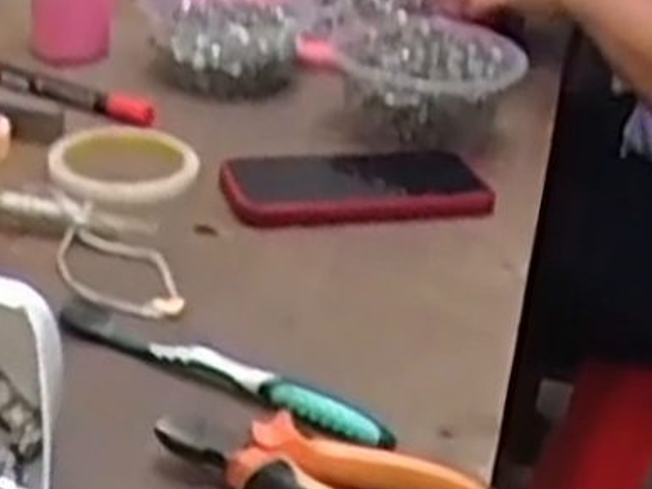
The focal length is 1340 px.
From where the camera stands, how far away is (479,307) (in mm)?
787

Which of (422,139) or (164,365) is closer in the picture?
(164,365)

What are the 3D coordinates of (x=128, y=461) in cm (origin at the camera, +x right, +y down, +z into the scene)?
(-8.6, 9.4, 58.7)

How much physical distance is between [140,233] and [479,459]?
0.25m

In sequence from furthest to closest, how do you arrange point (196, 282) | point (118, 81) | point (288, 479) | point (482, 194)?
point (118, 81)
point (482, 194)
point (196, 282)
point (288, 479)

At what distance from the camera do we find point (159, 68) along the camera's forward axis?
103.6 centimetres

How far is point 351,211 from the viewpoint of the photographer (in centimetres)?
83.6

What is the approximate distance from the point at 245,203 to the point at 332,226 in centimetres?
5.6

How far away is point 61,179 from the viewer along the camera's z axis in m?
0.86

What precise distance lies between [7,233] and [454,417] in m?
0.29

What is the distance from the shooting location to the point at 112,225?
2.529 ft

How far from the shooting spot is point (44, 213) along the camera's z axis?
77.7 centimetres

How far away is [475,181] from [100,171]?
0.829 ft

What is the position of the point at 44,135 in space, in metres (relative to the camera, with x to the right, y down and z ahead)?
(-0.187, -0.072, 0.878)

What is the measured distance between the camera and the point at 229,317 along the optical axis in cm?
76.0

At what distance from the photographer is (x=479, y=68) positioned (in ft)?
3.21

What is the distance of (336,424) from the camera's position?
63.2 centimetres

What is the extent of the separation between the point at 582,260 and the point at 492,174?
1.410 feet

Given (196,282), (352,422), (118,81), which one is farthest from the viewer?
(118,81)

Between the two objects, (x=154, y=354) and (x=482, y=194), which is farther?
(x=482, y=194)

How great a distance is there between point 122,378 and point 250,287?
13.6 cm

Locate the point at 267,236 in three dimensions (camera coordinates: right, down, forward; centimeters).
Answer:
(-3.6, -0.5, 81.1)
